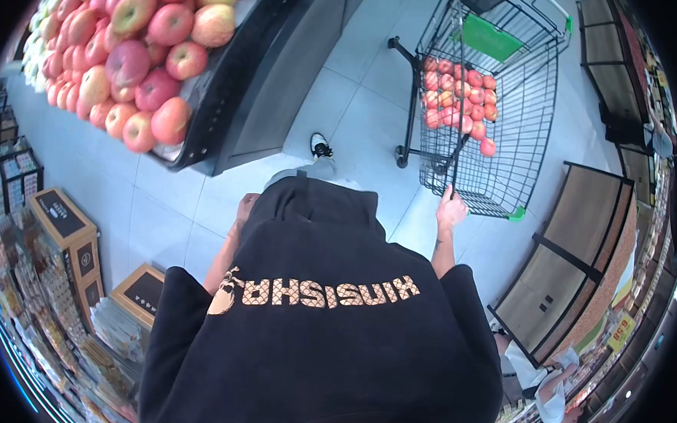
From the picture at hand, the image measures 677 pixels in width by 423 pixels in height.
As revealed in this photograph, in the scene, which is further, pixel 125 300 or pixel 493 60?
pixel 125 300

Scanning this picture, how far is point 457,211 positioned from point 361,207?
289 mm

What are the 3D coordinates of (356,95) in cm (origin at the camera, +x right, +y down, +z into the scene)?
(10.1, -63.9, 118.0)

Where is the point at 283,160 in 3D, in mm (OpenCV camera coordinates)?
(-303, -279, 1240)

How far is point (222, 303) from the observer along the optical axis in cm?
20.7

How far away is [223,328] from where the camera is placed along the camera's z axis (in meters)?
0.184

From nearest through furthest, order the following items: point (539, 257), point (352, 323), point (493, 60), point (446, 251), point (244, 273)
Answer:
point (352, 323)
point (244, 273)
point (446, 251)
point (493, 60)
point (539, 257)

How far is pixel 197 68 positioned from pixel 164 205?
1361mm

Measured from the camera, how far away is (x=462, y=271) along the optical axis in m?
0.348

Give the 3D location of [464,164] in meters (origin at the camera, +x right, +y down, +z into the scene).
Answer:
(0.530, -0.195, 0.871)

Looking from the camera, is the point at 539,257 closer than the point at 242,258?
No

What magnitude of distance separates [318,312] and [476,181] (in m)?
0.925

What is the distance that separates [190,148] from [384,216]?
114.5 cm

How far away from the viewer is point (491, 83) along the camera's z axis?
0.746 meters

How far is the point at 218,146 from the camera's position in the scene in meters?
0.430

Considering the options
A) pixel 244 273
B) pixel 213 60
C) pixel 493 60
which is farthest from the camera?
pixel 493 60

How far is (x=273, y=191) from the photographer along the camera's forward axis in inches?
18.57

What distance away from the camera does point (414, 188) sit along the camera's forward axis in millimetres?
1336

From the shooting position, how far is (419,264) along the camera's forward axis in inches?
12.74

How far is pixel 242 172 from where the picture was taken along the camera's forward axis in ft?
4.028

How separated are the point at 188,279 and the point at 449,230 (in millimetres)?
573

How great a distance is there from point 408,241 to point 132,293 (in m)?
1.839
